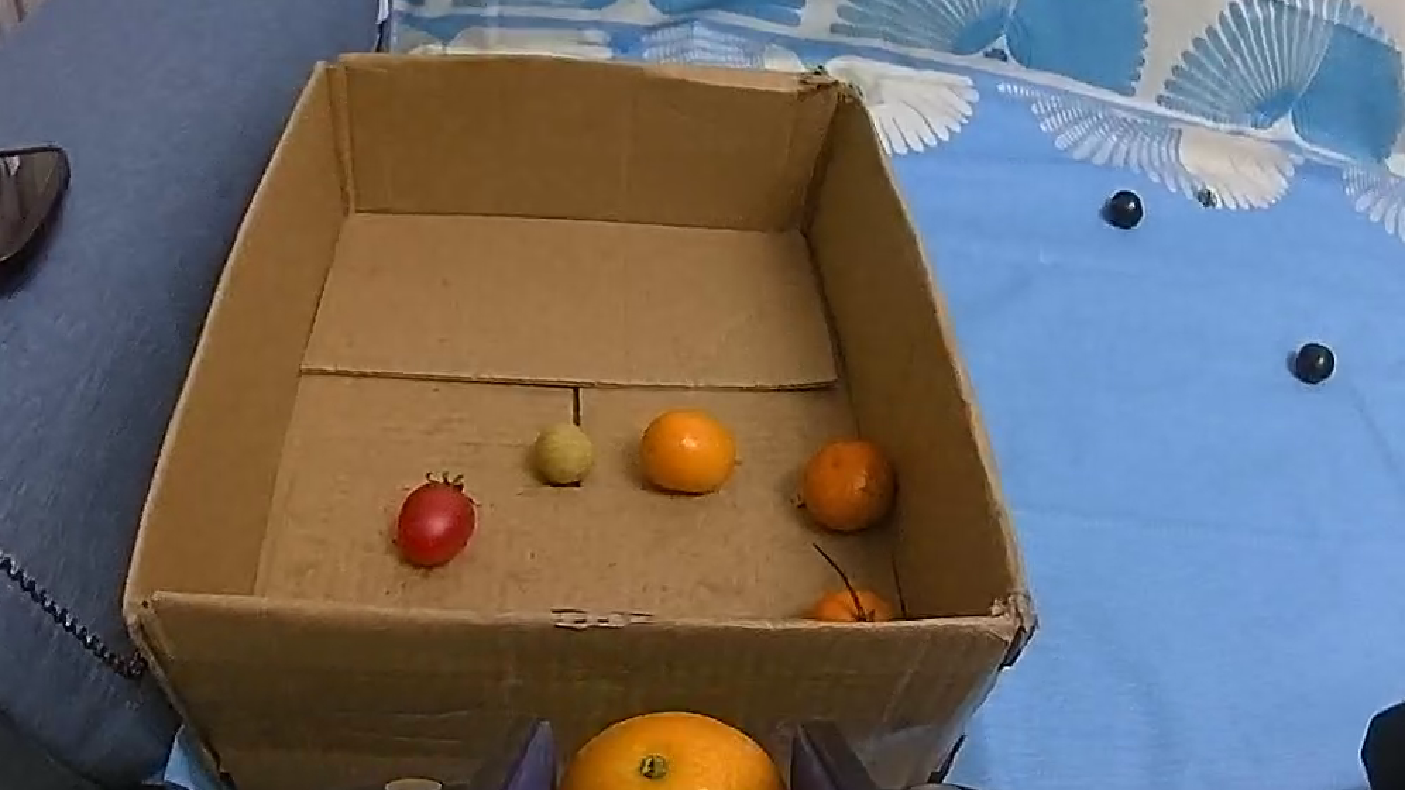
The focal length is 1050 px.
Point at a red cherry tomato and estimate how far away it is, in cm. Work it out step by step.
Pixel: (435, 524)
Edges: (396, 550), (471, 497)
Apparent size = √((471 − 396)² + (550 − 497)²) = 92 px
Actual size ≈ 3.7 cm
Depth = focal length × actual size / apparent size = 1050 × 3.7 / 92 = 42.2 cm
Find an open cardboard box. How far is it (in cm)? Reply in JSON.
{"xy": [569, 676], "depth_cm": 31.5}
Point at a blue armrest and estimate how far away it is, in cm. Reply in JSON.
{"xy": [4, 337], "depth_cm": 32.2}
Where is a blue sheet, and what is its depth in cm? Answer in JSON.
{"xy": [1345, 507], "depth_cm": 53.7}
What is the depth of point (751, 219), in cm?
59.1
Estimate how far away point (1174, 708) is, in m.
0.442
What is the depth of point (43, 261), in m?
0.345
